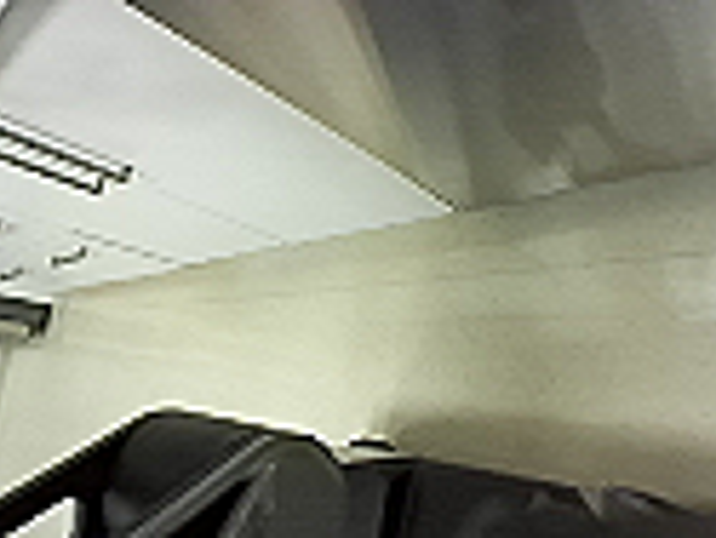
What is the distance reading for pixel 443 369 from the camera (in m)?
1.00

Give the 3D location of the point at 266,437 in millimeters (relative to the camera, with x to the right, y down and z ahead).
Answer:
(-62, 114, 349)

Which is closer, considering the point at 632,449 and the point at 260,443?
the point at 260,443

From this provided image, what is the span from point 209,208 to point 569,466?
82.8cm

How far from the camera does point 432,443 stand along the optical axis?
970 millimetres

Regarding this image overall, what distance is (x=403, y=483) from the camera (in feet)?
2.41

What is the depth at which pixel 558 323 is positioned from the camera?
877mm

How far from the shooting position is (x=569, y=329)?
0.86m

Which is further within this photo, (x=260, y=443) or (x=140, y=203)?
(x=140, y=203)

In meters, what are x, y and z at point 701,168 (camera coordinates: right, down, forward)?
(0.527, -0.154, 0.798)

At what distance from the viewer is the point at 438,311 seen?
1039mm

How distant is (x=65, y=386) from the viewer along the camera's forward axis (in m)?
2.24

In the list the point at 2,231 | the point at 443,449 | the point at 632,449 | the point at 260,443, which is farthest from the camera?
the point at 2,231

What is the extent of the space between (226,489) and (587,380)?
2.218ft

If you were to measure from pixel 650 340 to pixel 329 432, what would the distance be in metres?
0.67

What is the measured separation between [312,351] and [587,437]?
647 mm

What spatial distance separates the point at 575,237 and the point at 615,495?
480 mm

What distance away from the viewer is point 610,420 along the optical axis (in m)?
0.80

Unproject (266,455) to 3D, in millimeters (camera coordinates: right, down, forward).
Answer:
(-60, 122, 340)

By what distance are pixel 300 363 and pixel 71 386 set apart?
4.714 feet

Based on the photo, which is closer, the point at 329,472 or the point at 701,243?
the point at 329,472

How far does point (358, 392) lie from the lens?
3.676ft

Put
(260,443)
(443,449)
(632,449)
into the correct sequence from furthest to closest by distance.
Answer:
(443,449) → (632,449) → (260,443)
